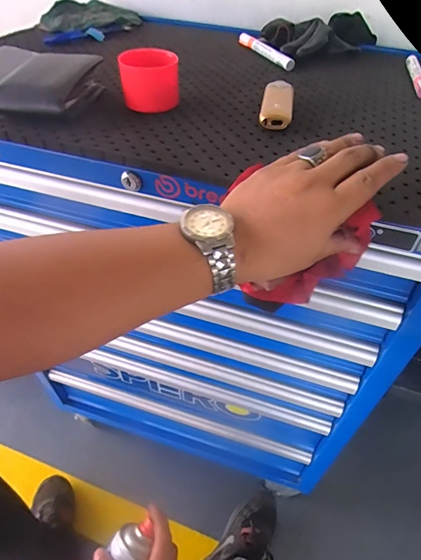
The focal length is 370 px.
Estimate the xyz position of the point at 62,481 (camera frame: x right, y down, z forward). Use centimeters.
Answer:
(-38.7, 53.0, 100.3)

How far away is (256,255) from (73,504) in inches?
38.75

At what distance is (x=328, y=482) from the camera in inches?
43.76

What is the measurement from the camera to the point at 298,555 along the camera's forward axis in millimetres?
1039

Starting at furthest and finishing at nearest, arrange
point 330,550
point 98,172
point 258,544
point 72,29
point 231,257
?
1. point 330,550
2. point 258,544
3. point 72,29
4. point 98,172
5. point 231,257

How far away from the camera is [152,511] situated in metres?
0.485

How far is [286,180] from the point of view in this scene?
28.6 centimetres

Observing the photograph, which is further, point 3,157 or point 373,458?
point 373,458

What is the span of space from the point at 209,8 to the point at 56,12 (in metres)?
0.277

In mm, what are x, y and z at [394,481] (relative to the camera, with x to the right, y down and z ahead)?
(530, 577, 1059)

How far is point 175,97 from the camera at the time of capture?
1.425 ft

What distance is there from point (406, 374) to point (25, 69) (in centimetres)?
125.5

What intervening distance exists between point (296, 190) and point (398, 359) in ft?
0.928

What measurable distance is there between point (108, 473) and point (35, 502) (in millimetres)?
216

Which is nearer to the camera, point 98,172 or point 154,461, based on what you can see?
point 98,172

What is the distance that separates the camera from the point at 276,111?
394 millimetres

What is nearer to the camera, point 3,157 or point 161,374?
point 3,157

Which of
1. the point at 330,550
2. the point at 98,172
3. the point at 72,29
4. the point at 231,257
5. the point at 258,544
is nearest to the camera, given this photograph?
the point at 231,257

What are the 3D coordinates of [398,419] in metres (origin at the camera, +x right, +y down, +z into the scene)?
(0.584, 0.431, 1.141)

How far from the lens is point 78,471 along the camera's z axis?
114.4 cm

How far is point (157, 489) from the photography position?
1.126m

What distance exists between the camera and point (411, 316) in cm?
39.3

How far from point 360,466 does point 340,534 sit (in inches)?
7.37
